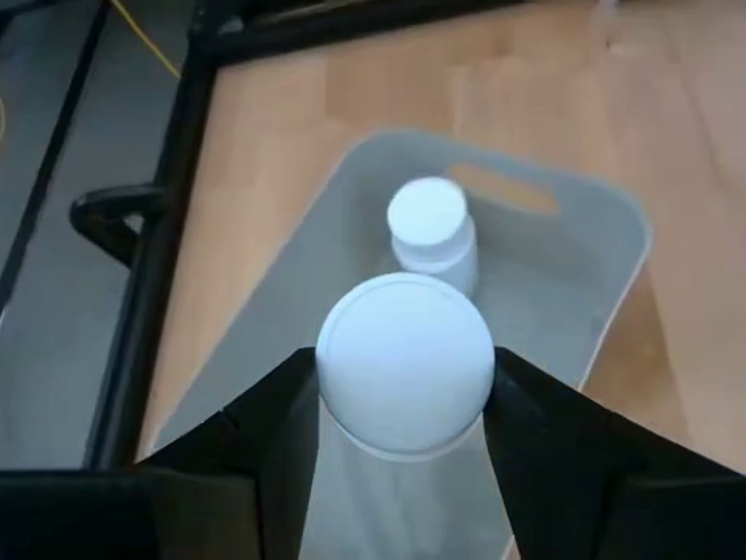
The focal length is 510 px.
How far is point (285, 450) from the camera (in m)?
0.06
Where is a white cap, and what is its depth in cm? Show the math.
Location: (406, 347)
Edge pixels: (340, 300), (468, 428)
Apparent span = √((468 − 340)² + (428 − 300)²) = 181 px
Actual span ≈ 3.4 cm
Depth = focal length × actual span ÷ apparent span = 510 × 3.4 ÷ 181 = 9.6 cm
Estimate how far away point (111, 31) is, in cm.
210.7
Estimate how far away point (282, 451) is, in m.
0.06
